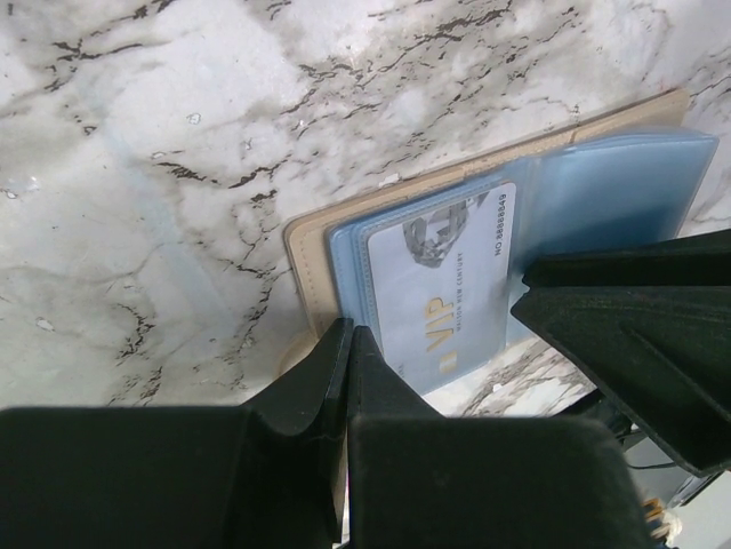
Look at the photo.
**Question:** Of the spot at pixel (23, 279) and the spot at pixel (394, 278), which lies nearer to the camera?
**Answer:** the spot at pixel (23, 279)

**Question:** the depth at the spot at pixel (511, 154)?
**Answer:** 14.6 centimetres

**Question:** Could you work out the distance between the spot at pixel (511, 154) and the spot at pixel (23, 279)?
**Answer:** 14.1 centimetres

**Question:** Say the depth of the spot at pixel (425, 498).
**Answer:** 2.9 centimetres

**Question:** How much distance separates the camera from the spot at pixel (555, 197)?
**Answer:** 16.0 centimetres

